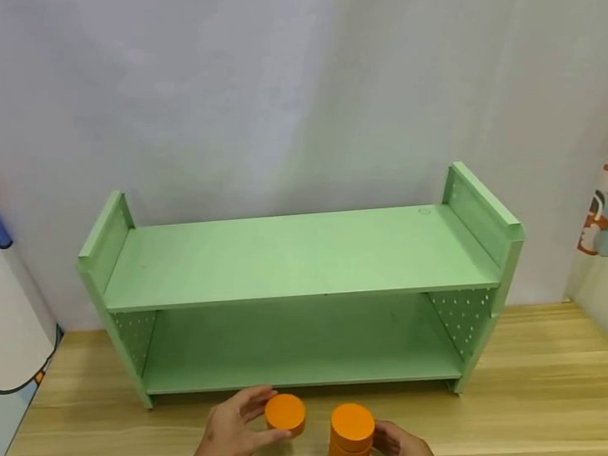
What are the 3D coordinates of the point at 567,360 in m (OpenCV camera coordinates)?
(0.430, 0.245, 0.761)

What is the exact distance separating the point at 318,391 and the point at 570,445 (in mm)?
347

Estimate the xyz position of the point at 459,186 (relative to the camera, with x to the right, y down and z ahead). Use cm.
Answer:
(22.1, -6.6, 65.6)

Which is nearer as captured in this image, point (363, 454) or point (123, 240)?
point (363, 454)

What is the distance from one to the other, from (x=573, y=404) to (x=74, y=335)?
0.869m

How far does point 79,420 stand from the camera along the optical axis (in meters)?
0.629

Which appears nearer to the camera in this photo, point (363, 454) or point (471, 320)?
point (363, 454)

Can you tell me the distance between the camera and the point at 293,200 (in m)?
0.699

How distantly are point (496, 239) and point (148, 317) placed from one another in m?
0.555

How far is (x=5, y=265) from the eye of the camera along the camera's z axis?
657 mm

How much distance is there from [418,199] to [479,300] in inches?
8.05

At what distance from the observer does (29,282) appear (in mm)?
717

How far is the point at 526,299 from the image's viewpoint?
2.861 ft

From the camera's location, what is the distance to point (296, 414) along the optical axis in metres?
0.544

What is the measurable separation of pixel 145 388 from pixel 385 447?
358 millimetres

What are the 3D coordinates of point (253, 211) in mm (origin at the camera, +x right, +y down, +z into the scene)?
(-85, -30, 693)

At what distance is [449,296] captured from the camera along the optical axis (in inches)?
28.58

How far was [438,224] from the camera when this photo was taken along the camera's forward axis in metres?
0.641

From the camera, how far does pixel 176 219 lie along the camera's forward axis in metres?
0.684

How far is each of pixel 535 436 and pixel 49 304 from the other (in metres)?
0.845
